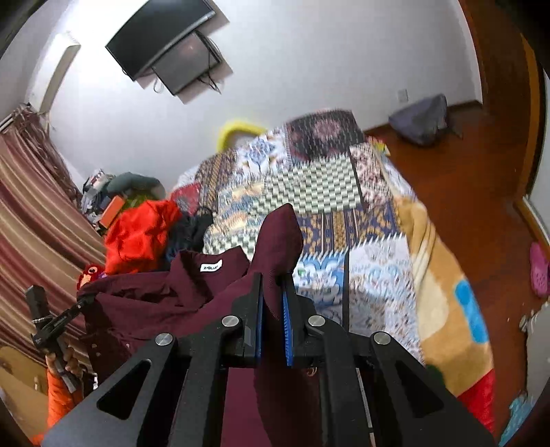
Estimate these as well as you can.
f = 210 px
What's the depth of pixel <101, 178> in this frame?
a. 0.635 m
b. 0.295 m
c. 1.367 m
c

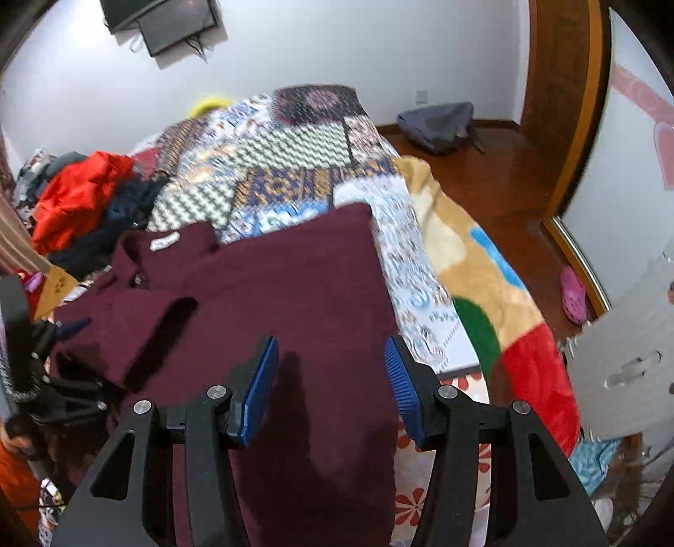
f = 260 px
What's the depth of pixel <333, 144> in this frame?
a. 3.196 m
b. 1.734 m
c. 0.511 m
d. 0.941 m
c

